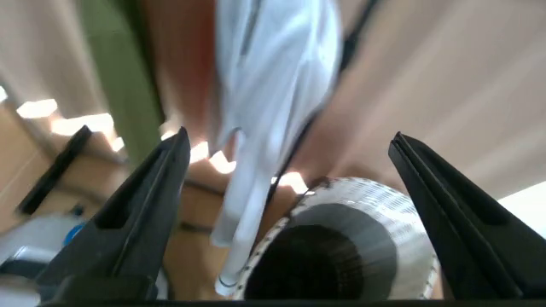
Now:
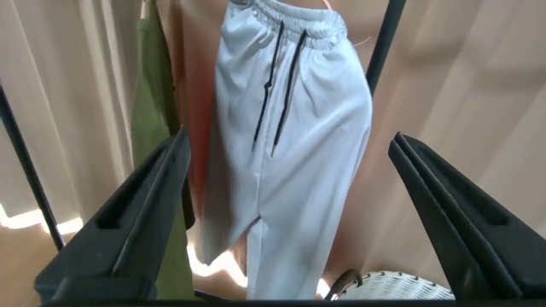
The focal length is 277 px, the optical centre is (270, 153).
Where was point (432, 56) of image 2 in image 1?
out of view
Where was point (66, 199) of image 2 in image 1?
[30, 82]
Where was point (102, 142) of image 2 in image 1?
[55, 18]
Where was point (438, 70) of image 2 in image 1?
out of view
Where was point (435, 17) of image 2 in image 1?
out of view
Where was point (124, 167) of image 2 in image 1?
[89, 50]
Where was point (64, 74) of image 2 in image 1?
out of view
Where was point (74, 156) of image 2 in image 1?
[24, 31]
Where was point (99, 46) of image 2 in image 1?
out of view
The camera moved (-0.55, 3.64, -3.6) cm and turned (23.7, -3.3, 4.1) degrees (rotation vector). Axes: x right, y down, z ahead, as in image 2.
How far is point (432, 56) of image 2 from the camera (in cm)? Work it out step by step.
In image 1: out of view, so can't triangulate
Depth ≈ 60.9 cm
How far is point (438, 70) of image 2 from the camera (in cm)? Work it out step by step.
In image 1: out of view, so can't triangulate
Depth ≈ 63.1 cm
